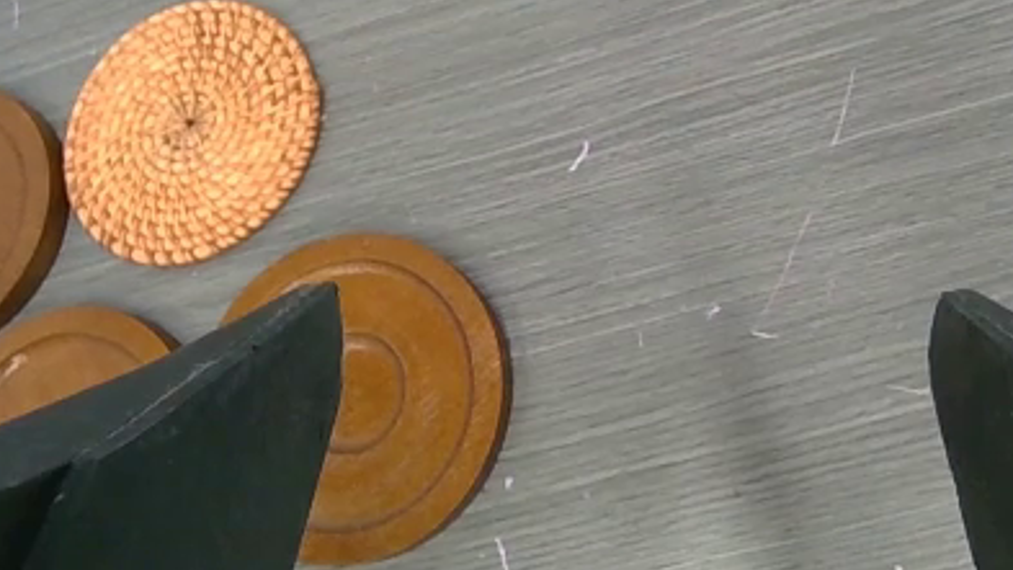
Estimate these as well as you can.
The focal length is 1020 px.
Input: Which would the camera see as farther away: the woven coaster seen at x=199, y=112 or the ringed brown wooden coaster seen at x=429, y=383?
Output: The woven coaster.
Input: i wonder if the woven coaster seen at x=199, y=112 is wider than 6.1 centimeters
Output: Yes.
